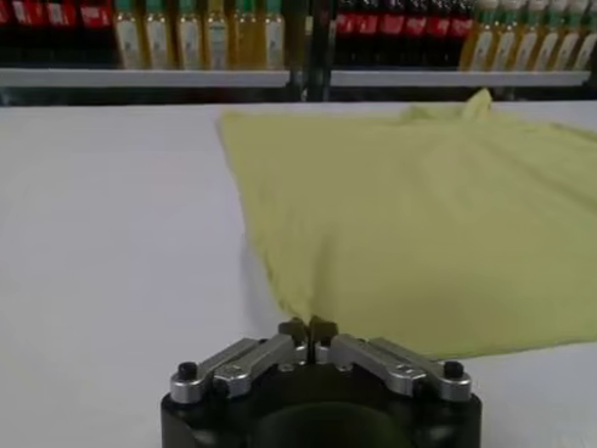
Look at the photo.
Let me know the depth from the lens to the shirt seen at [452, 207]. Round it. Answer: 38 cm.
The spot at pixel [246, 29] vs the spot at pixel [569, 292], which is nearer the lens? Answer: The spot at pixel [569, 292].
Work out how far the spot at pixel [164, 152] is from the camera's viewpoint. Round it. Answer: 45 cm.
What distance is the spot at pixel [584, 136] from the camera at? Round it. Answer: 58 cm.
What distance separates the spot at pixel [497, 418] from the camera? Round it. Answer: 21 cm.
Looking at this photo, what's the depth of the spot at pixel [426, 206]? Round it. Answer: 38 cm.
